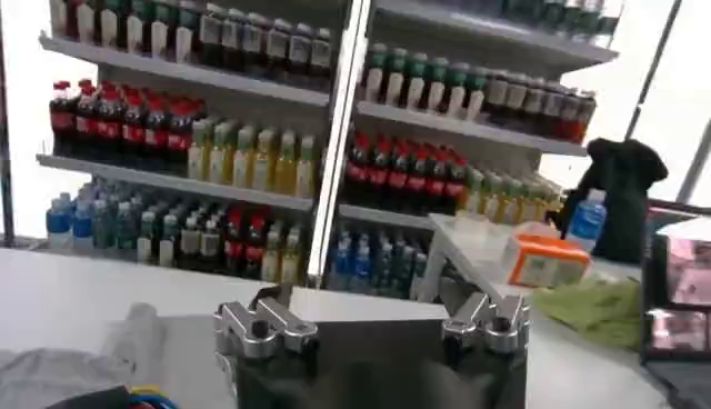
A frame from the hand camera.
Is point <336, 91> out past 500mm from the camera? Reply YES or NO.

YES

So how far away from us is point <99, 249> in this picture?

127.2cm

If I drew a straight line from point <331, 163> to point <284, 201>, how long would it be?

24.5cm

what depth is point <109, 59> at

112.3cm

